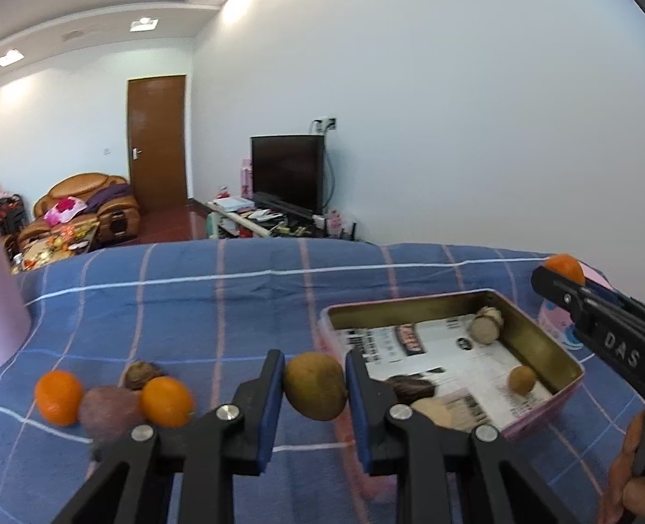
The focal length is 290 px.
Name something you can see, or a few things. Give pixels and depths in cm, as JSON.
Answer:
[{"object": "brown fruit", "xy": [315, 385], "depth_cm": 10.0}, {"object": "tin", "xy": [551, 341], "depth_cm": 19.3}]

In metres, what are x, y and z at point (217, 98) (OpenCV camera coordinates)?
(-1.144, -1.854, 2.669)

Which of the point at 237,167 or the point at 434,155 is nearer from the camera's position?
the point at 434,155

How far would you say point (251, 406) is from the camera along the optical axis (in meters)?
0.077

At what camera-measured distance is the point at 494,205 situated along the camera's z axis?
3.121 feet

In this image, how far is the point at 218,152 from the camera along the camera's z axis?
283.6 cm

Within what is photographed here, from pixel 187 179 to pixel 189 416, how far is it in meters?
4.385

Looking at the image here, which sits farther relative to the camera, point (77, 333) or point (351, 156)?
point (351, 156)

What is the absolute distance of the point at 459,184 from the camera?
1052mm

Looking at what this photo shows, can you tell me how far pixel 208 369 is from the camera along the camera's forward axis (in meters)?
0.215

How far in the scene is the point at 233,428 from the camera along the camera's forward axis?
6.6cm

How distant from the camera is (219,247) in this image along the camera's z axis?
0.981ft

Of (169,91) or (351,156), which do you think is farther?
(169,91)

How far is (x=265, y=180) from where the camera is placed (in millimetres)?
1903

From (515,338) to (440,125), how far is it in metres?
1.082

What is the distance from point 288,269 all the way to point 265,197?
5.796ft

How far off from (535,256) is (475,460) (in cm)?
42.9

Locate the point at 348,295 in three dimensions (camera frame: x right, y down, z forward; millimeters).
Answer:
(26, 34, 289)
